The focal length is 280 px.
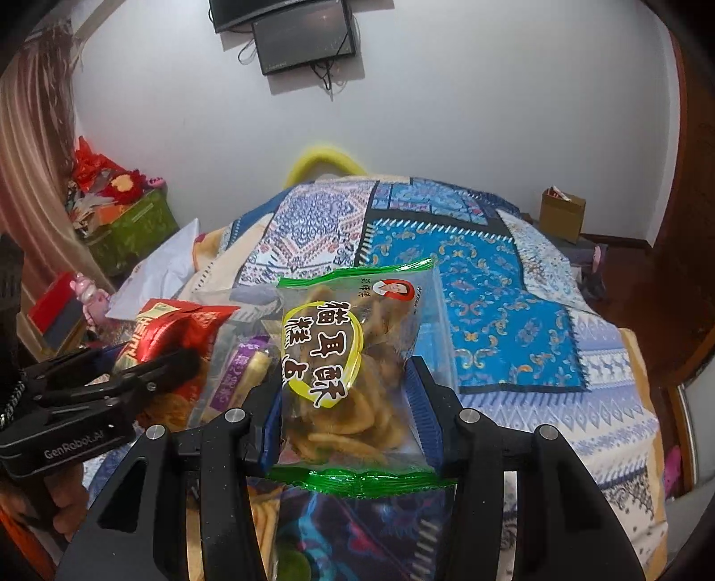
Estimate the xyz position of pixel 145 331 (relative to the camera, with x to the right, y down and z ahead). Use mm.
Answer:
(-119, 20, 128)

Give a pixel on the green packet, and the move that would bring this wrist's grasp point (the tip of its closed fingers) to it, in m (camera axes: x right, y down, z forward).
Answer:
[353,371], offset (0.000, -0.010, -0.032)

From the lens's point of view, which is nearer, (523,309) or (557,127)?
(523,309)

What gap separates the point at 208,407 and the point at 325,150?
3.859 ft

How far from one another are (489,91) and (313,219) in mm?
1049

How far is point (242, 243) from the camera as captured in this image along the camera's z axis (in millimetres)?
433

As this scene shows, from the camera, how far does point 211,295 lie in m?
0.361

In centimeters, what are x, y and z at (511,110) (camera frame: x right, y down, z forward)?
(69.9, -80.3, 83.8)

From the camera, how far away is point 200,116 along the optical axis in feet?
3.312

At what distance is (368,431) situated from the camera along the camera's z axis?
0.092m

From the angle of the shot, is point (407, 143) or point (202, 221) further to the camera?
point (202, 221)

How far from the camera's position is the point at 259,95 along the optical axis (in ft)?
3.113

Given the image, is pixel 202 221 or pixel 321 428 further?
pixel 202 221

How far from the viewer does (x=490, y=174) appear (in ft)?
3.533

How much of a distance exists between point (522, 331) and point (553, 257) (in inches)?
8.20

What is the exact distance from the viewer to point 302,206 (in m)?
0.442

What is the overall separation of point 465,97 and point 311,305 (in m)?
1.220

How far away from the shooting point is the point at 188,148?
1132 millimetres
